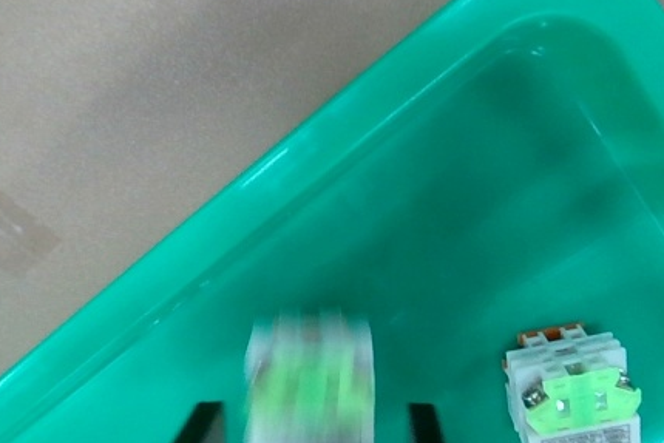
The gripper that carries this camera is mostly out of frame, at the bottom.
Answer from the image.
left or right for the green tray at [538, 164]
right

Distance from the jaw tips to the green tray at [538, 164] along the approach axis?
approx. 0.027 m

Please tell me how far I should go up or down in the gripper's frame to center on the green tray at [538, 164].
up 0.074 m

